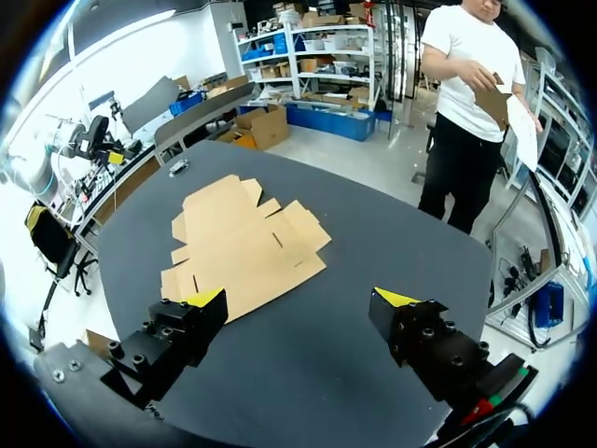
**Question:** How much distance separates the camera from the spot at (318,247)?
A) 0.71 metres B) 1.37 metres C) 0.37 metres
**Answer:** C

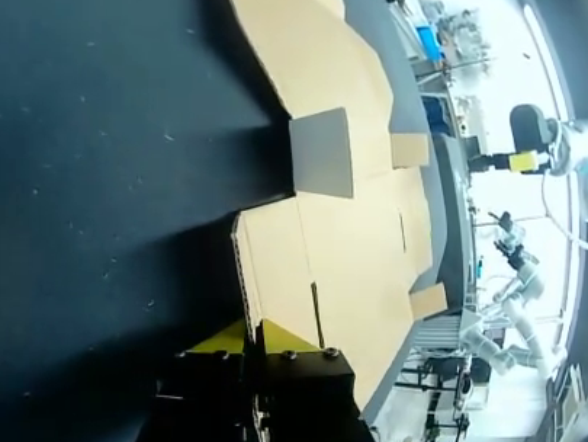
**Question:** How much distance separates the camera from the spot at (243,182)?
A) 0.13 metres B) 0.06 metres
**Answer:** A

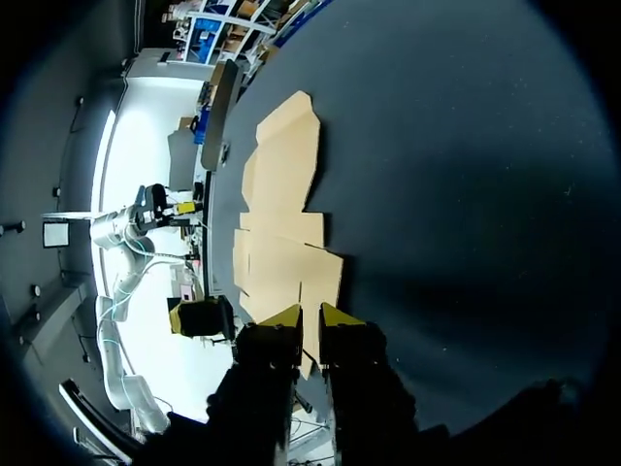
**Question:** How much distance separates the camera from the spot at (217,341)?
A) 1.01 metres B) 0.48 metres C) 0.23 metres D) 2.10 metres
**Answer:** D

